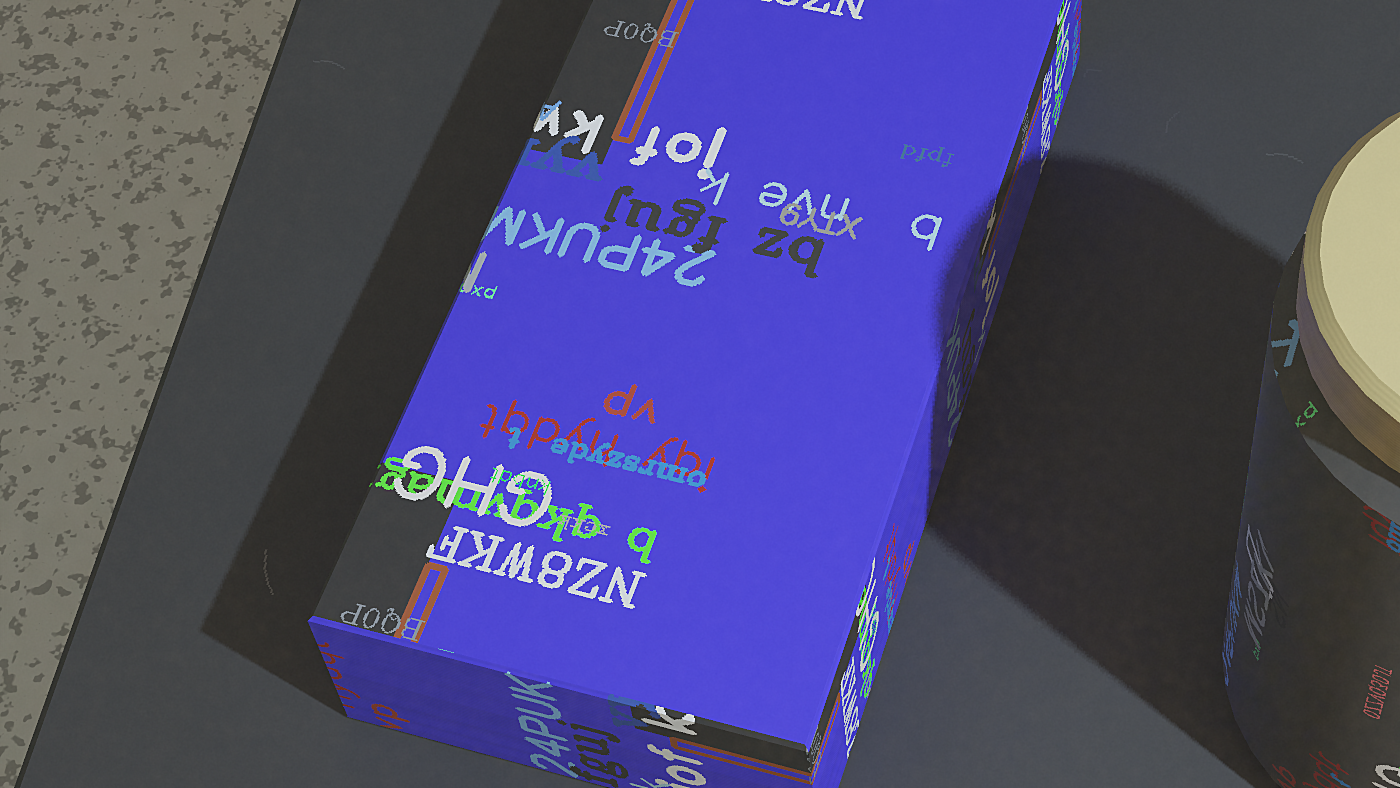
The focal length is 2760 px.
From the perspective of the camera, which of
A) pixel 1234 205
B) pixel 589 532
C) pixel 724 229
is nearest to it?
pixel 589 532

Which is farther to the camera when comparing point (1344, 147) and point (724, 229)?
point (1344, 147)

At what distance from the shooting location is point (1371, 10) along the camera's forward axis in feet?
1.84

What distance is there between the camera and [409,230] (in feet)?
1.80

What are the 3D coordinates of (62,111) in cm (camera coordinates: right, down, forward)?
(-36.1, -16.0, 156.3)

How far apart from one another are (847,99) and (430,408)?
98 millimetres

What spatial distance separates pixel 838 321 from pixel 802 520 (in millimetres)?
41

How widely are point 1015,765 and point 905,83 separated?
5.05 inches

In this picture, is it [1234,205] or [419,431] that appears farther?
[1234,205]

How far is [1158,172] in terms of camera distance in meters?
0.54

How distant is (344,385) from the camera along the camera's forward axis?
53.0cm

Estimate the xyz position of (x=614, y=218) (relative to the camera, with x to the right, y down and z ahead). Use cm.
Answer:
(-1.6, -3.2, 50.0)

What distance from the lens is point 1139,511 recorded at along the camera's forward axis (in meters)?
0.50

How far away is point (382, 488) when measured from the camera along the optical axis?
1.549 feet

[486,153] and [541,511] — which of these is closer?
[541,511]

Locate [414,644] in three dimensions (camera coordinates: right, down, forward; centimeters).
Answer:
(-4.7, 4.1, 45.5)

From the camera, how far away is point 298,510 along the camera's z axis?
20.28 inches

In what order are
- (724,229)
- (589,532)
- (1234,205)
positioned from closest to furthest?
(589,532)
(724,229)
(1234,205)

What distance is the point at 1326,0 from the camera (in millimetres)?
562

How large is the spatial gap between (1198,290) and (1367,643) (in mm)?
133

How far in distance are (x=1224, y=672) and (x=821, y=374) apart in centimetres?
8.6

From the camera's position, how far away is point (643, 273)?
0.49 m

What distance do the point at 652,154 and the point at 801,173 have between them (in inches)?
1.10
